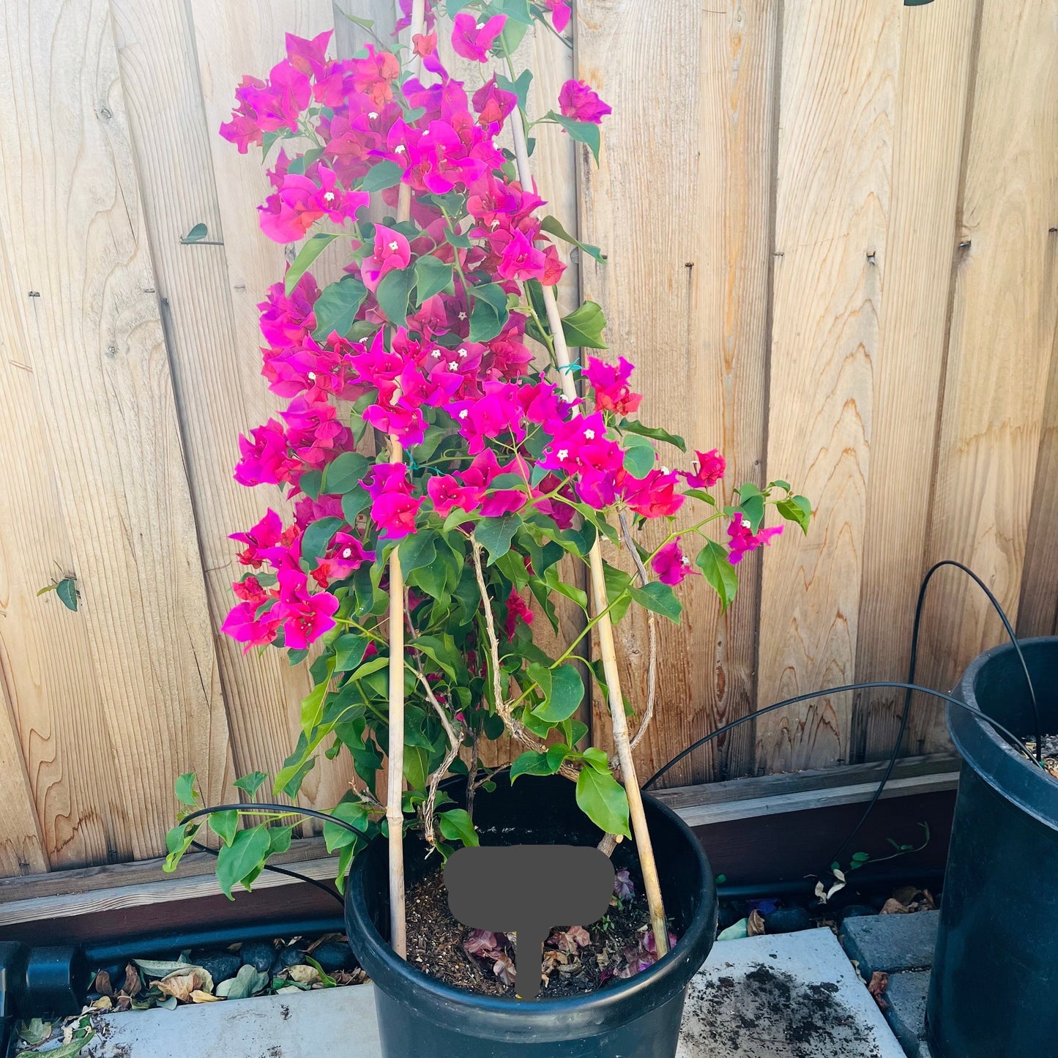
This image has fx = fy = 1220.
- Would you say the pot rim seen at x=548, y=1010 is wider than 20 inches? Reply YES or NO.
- NO.
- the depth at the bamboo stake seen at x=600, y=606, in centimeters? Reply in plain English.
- Along the camera's viewing axis, the bamboo stake seen at x=600, y=606 is 101.2 centimeters out.
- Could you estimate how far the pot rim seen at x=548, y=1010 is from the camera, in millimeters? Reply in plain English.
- The estimated depth of the pot rim seen at x=548, y=1010 from the camera is 946 millimeters.
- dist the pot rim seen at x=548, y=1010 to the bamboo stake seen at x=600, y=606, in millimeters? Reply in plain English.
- Between the pot rim seen at x=548, y=1010 and the bamboo stake seen at x=600, y=606, the distance is 317 millimeters.
